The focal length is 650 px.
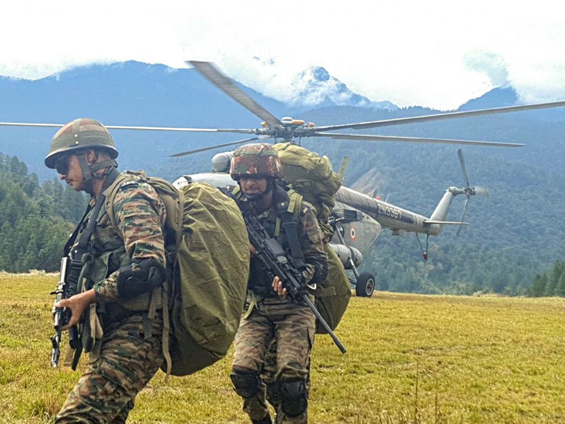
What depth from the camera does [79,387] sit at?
11.5ft

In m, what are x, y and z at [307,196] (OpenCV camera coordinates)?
(0.26, -0.15, 6.67)

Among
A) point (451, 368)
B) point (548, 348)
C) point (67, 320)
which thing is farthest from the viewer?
point (548, 348)

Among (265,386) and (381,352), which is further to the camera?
(381,352)

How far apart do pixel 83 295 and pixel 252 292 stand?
2.37 meters

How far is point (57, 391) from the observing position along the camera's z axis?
6.46 meters

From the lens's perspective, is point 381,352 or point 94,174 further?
point 381,352

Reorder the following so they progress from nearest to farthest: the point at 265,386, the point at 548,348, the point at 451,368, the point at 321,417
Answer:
the point at 265,386
the point at 321,417
the point at 451,368
the point at 548,348

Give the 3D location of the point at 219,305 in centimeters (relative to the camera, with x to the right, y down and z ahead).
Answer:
(-39, 58, 402)

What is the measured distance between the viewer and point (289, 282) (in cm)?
561

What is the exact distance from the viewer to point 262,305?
575 cm

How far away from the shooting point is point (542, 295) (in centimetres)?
6218

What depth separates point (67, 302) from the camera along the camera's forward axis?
3.59 m

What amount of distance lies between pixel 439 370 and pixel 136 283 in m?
6.54

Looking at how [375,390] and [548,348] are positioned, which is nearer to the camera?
[375,390]

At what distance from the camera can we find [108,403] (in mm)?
3533

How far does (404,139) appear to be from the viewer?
1618cm

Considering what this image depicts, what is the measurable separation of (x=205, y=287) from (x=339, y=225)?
1358cm

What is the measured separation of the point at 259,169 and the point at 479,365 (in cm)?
551

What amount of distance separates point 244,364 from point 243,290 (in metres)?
1.27

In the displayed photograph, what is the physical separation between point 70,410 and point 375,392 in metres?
4.83

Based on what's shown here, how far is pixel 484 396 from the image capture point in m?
7.68

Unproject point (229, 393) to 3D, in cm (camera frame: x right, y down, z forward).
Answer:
(-60, 205, 732)
